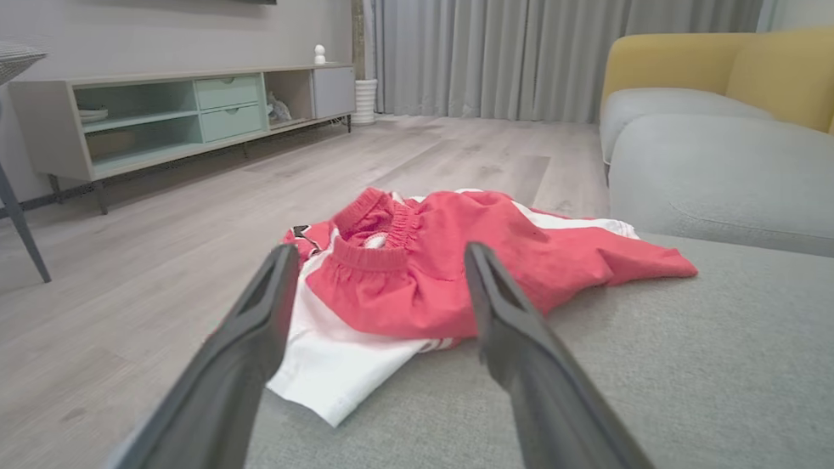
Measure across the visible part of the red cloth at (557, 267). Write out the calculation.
Real size ≈ 31.3 cm
Edges: (325, 261), (696, 272)
Size in pixels = sqrt((696 - 325)^2 + (272 - 261)^2) = 371 px
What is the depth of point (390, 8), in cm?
383.2
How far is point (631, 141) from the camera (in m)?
1.236
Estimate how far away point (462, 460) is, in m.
0.212
